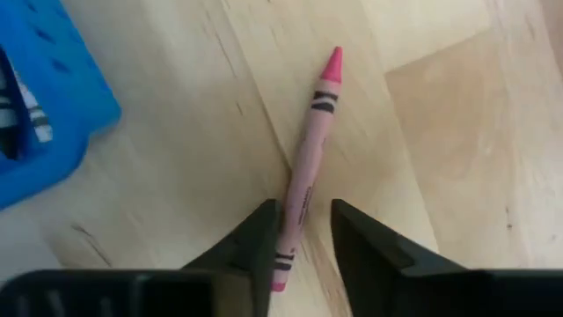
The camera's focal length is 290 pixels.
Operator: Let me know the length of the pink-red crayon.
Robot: 9.4 centimetres
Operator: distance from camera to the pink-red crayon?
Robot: 10.1 centimetres
